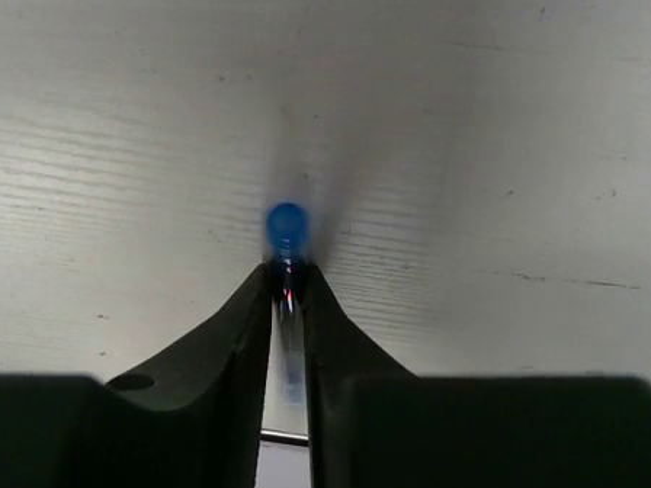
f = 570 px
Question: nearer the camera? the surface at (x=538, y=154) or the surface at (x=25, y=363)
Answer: The surface at (x=538, y=154) is closest.

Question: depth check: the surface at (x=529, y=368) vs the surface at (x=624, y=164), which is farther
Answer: The surface at (x=529, y=368) is more distant.

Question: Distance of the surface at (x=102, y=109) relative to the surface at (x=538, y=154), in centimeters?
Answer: About 8.2 centimetres, straight-line.

